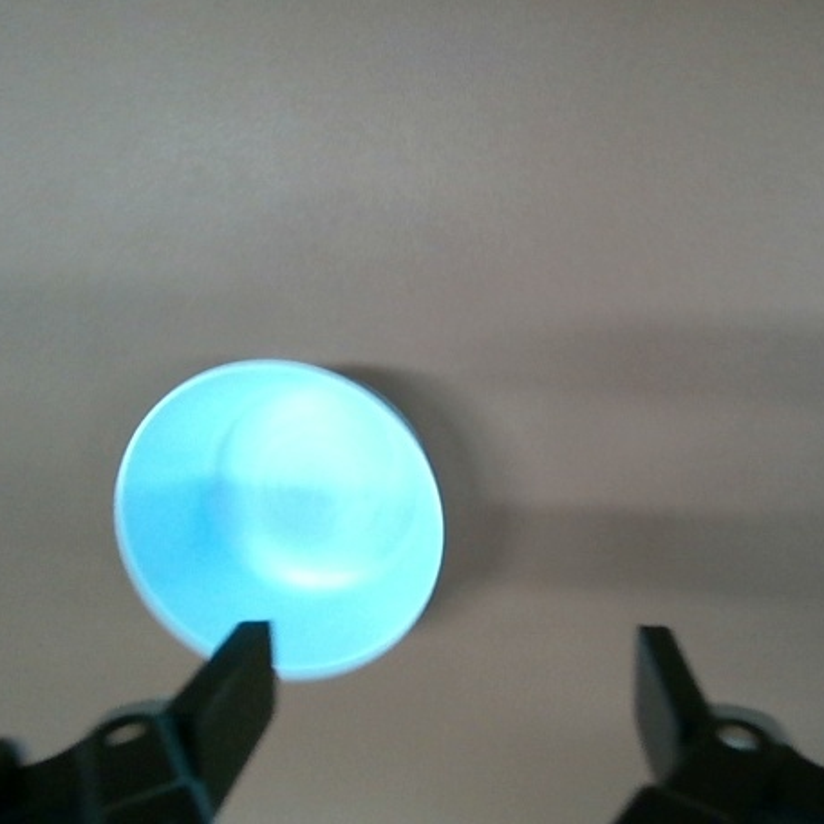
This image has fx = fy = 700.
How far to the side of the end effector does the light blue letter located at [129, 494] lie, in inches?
light blue letter not found
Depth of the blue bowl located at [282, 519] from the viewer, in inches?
11.7 inches
